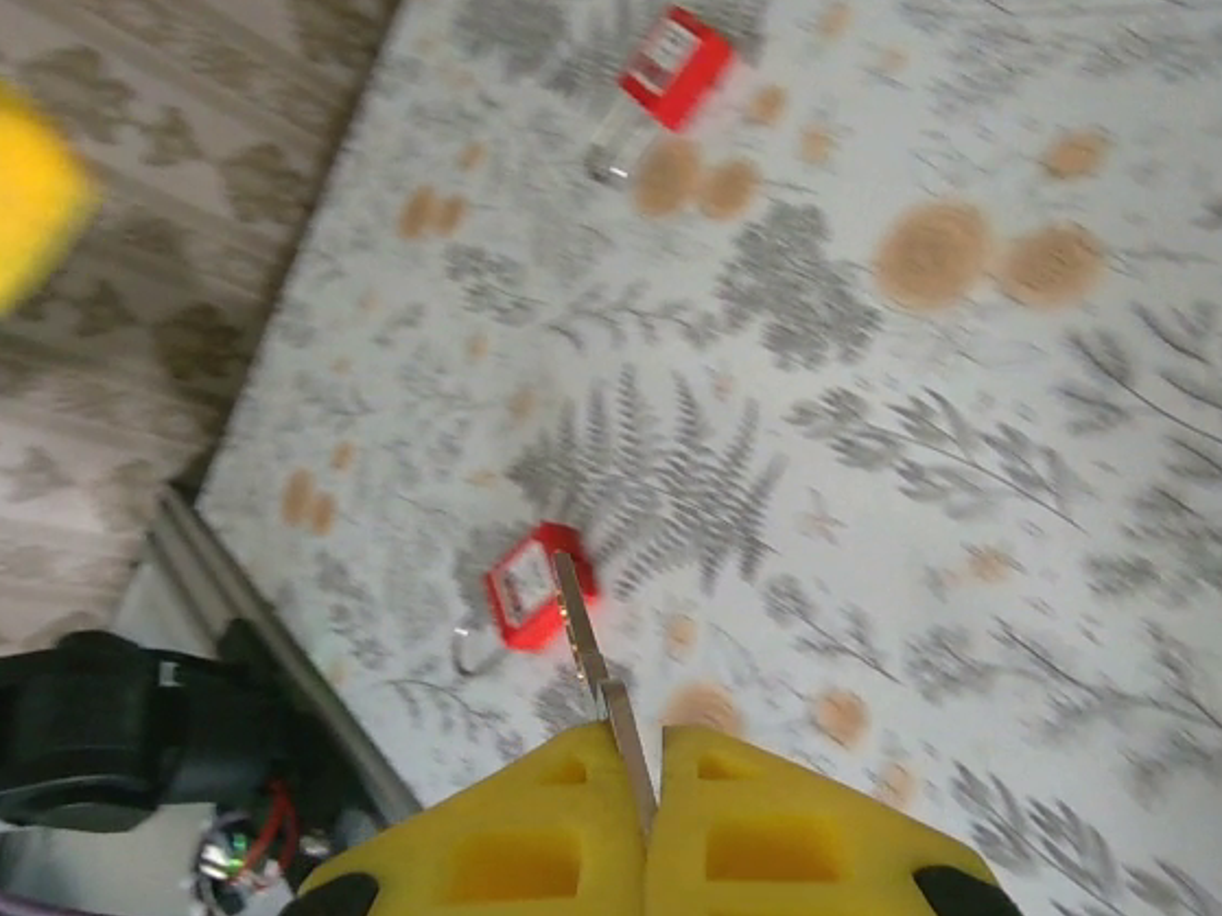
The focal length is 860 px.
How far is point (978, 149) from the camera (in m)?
0.300
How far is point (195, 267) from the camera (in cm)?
68.4
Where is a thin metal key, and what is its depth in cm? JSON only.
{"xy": [611, 694], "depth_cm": 9.5}
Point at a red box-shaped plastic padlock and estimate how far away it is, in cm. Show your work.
Pixel: (683, 55)
Endpoints: (644, 108), (704, 27)
Size in the image = √((704 - 644)² + (108 - 27)²) = 101 px
Physical size ≈ 4.3 cm
Distance from the camera = focal length × physical size / size in the image = 860 × 4.3 / 101 = 36.6 cm
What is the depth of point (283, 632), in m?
0.532
